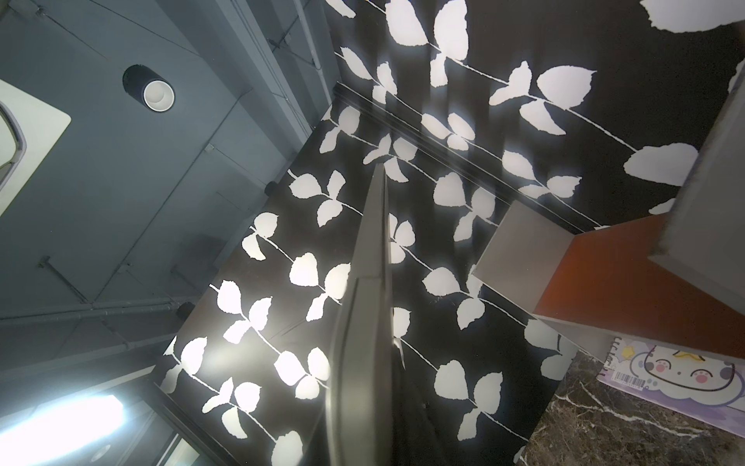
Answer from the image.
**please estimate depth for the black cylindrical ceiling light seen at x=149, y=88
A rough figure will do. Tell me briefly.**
Its depth is about 116 cm.

